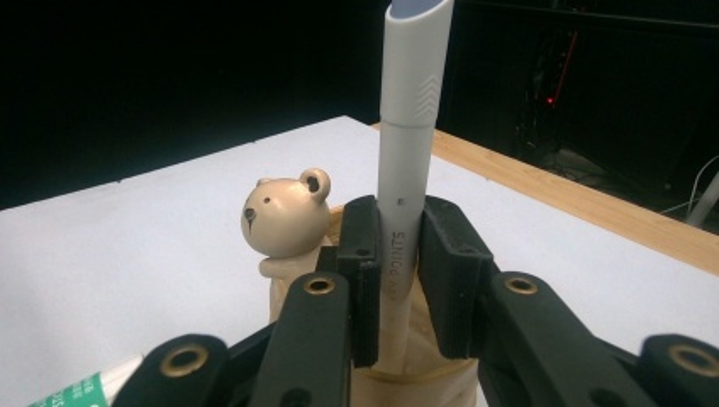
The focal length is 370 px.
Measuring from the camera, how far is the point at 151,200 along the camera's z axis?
0.936 feet

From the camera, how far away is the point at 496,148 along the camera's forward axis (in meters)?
1.412

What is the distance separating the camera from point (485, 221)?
10.96 inches

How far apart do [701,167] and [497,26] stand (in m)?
0.915

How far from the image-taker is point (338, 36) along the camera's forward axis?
3.844 feet

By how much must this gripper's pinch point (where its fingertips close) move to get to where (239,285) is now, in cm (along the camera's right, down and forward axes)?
(-7.9, 4.1, 10.2)

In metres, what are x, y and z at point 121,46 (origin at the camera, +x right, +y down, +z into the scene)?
(-0.534, -0.351, 0.815)

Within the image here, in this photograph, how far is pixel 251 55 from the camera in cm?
102.1

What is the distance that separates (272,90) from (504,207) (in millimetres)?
958

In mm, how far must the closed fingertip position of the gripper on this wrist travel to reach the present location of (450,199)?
201

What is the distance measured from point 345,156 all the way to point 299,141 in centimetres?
6.0

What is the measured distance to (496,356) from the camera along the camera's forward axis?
67 mm

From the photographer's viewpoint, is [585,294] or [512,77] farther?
[512,77]

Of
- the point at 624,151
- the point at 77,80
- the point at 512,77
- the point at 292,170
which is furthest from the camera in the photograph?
the point at 624,151

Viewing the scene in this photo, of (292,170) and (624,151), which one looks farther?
(624,151)

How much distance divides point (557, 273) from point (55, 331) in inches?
11.08

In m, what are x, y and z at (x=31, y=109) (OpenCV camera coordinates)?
(-0.678, -0.194, 0.754)

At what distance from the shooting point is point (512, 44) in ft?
4.012

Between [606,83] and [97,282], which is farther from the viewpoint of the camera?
[606,83]

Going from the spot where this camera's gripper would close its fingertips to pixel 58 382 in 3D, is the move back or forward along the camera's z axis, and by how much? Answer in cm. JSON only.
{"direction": "forward", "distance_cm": 4.8}

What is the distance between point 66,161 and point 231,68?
45.0cm

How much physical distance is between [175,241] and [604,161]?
5.984 ft

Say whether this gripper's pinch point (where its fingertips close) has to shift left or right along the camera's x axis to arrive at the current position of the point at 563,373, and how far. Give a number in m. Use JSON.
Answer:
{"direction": "right", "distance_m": 0.017}

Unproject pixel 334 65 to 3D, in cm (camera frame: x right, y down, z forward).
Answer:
(-8.4, -45.5, 120.8)

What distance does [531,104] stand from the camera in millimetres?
1614

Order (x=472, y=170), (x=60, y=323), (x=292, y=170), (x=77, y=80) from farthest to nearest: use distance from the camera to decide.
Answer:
1. (x=77, y=80)
2. (x=472, y=170)
3. (x=292, y=170)
4. (x=60, y=323)

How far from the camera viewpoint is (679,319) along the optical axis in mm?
203
